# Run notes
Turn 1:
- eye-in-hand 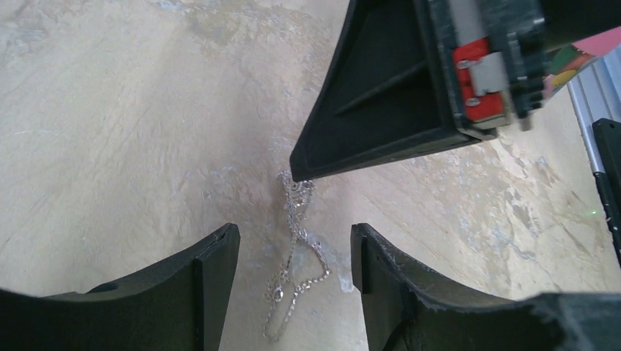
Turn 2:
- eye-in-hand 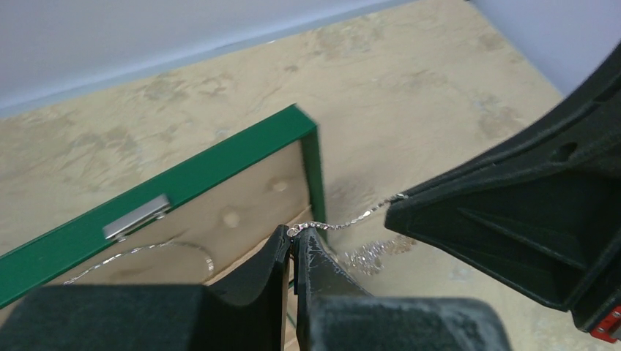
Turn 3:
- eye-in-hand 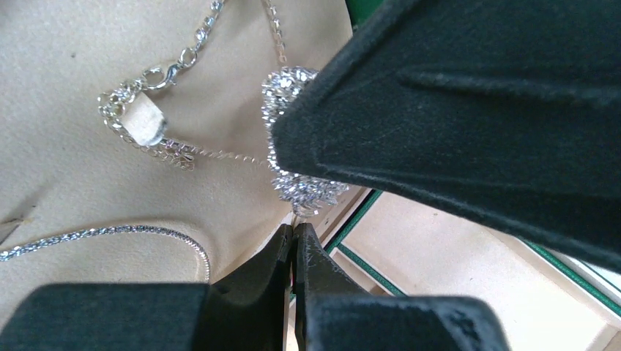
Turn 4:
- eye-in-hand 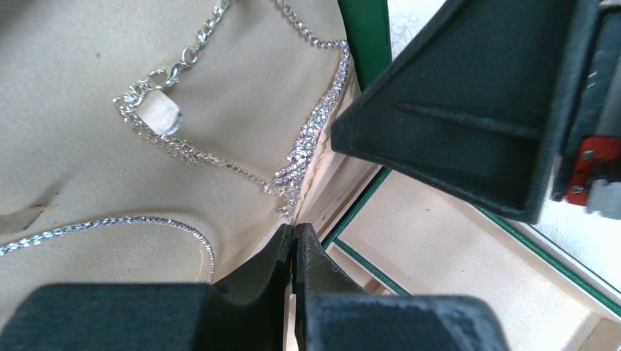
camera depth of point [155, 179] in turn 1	8.4 inches.
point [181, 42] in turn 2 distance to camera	19.6 inches.
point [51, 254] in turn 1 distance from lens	7.1 inches.
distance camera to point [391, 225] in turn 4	7.6 inches.
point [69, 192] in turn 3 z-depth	2.9 inches.
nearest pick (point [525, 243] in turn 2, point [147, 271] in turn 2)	Point [525, 243] in turn 2.
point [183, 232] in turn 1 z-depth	8.0 inches.
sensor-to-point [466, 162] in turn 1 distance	11.3 inches.
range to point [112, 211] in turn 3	3.4 inches.
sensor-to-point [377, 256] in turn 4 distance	7.4 inches.
